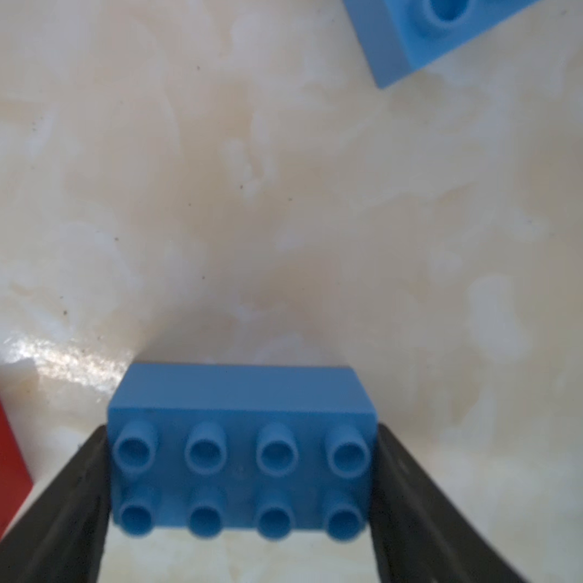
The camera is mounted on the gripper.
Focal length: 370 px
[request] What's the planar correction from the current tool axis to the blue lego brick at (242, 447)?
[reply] left by 0.000 metres / up by 0.011 metres
